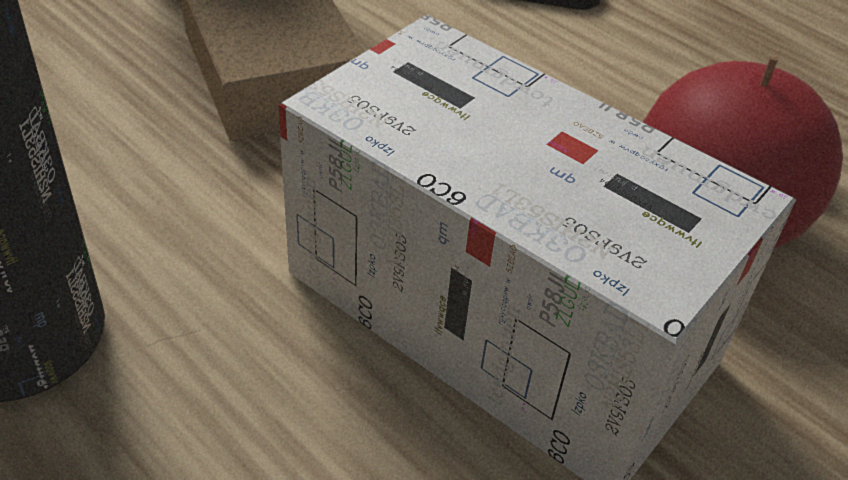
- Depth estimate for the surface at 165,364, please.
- 11.4 inches.
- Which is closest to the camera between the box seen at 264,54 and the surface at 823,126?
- The surface at 823,126.
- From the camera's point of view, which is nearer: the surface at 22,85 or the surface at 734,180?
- The surface at 22,85.
